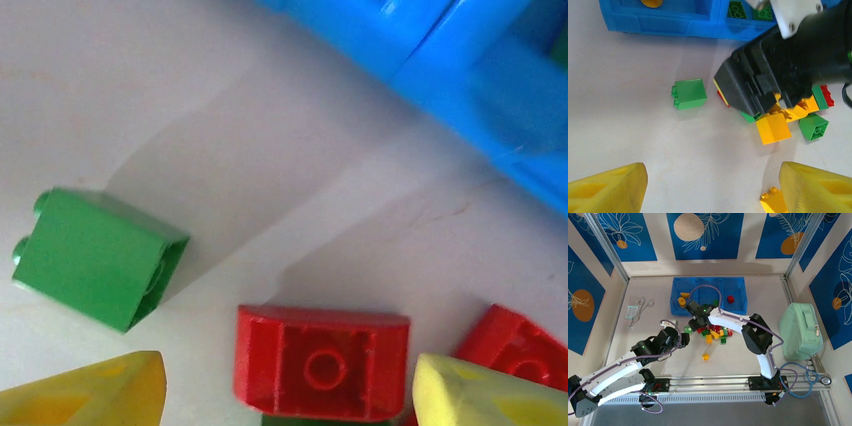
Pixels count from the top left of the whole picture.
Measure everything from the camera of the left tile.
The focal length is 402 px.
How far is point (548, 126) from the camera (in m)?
0.096
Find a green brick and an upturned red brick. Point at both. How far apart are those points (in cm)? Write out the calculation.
Green brick: at (98, 258), depth ≈ 12.1 cm
Upturned red brick: at (323, 363), depth ≈ 13.8 cm
Difference across the image ≈ 7.9 cm
Depth difference = 13.8 − 12.1 = 1.7 cm
Distance = √(difference across the image² + depth difference²) = √(7.9² + 1.7²) = 8.1 cm
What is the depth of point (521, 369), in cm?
13.3
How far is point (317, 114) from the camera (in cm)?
15.0
